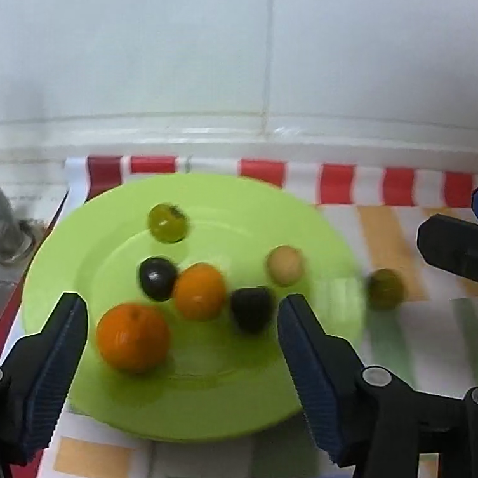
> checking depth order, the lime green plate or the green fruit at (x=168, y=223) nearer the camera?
lime green plate
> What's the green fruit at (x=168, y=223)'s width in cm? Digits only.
3.0
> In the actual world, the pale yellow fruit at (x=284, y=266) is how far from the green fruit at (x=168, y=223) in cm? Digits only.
8.7
